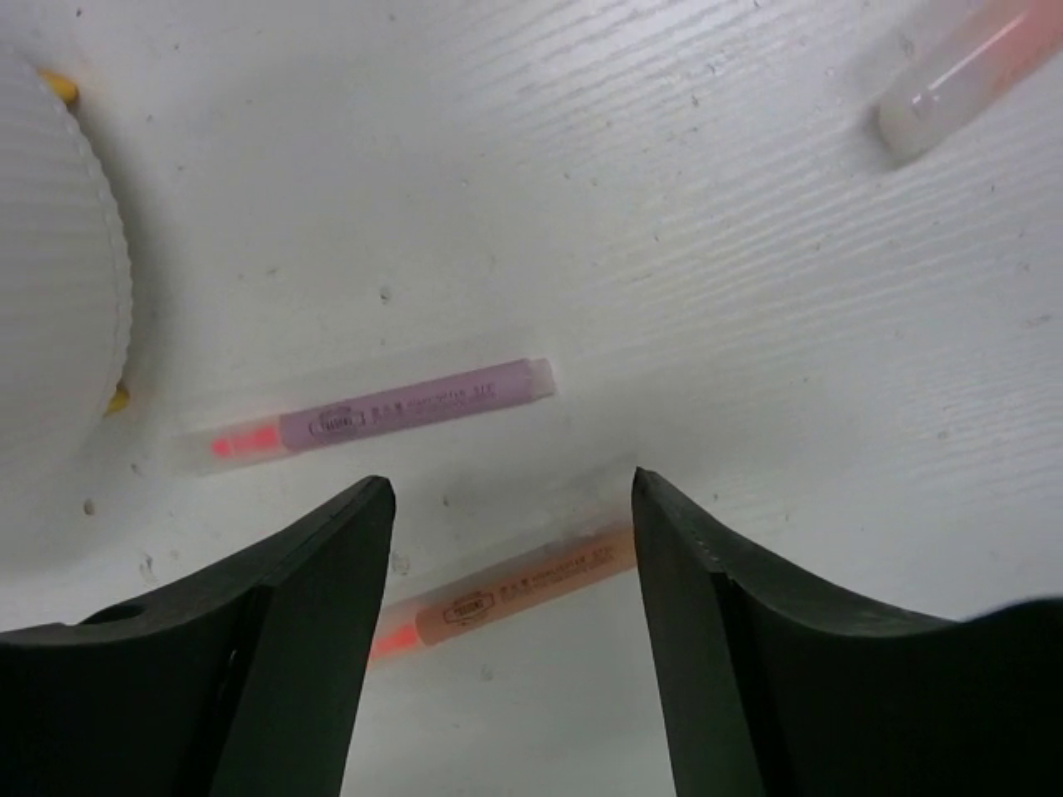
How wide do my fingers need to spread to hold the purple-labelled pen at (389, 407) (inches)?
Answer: 0.5 inches
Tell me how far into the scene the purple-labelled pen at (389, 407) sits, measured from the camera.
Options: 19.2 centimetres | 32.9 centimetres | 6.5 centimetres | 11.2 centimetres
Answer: 19.2 centimetres
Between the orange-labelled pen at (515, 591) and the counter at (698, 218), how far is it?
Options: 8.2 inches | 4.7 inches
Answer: 4.7 inches
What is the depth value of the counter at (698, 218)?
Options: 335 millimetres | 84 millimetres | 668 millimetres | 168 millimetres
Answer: 168 millimetres
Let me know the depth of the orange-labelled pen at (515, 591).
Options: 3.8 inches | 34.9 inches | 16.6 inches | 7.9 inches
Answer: 7.9 inches
